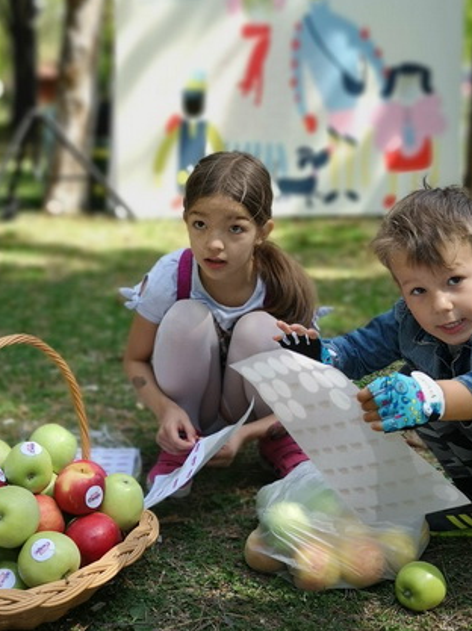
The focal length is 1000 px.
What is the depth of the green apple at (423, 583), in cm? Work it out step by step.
Endpoints: (394, 588), (447, 588)
Physical size ≈ 12.5 cm
Size in the image = 447 - 394 = 53 px
Depth = focal length × physical size / size in the image = 1000 × 12.5 / 53 = 235.8 cm
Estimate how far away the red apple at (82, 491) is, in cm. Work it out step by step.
Endpoints: (79, 459), (79, 516)
Physical size ≈ 13.8 cm
Size in the image = 516 - 459 = 57 px
Depth = focal length × physical size / size in the image = 1000 × 13.8 / 57 = 242.1 cm
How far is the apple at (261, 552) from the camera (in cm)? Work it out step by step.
Endpoints: (251, 531), (279, 573)
Physical size ≈ 12.9 cm
Size in the image = √((279 - 251)² + (573 - 531)²) = 50 px
Depth = focal length × physical size / size in the image = 1000 × 12.9 / 50 = 258.0 cm
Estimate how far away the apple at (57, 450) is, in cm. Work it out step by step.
Endpoints: (42, 424), (70, 463)
Physical size ≈ 12.5 cm
Size in the image = √((70 - 42)² + (463 - 424)²) = 48 px
Depth = focal length × physical size / size in the image = 1000 × 12.5 / 48 = 260.4 cm
